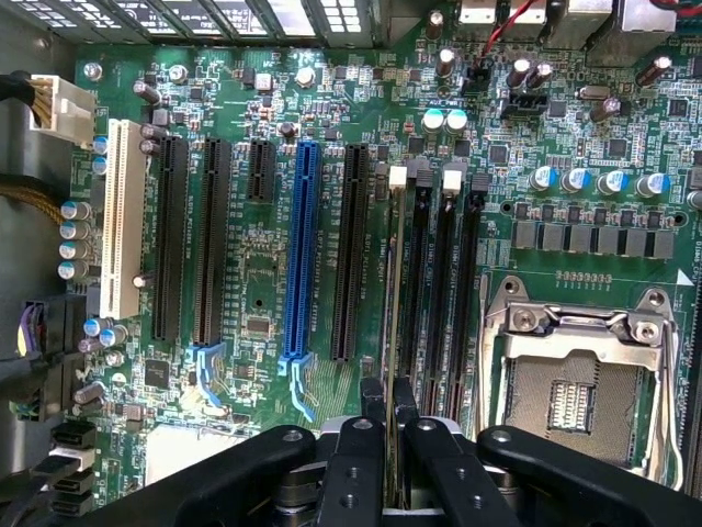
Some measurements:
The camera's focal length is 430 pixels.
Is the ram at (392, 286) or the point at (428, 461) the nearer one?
the point at (428, 461)
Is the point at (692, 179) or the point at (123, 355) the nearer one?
the point at (692, 179)
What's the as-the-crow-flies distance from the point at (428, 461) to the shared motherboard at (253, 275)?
123 mm
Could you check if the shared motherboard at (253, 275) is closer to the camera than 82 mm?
nope
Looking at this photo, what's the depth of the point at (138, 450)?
203 mm
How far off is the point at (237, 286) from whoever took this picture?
193 mm
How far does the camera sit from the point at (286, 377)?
191 mm
